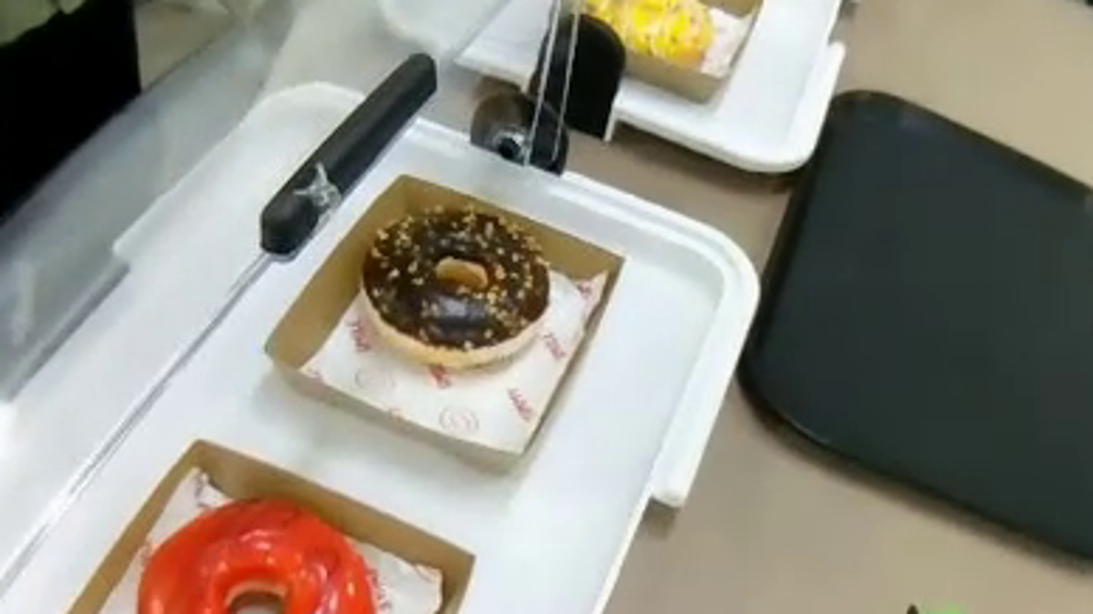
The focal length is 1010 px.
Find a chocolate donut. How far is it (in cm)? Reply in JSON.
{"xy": [452, 274], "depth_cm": 50.0}
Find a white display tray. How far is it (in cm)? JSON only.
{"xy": [547, 528], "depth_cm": 44.9}
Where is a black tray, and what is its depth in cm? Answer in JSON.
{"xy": [953, 342], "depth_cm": 57.4}
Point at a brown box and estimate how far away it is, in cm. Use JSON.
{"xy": [314, 314], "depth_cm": 47.6}
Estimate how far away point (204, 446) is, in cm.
41.1
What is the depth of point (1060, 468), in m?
0.528
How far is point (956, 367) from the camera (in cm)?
56.2
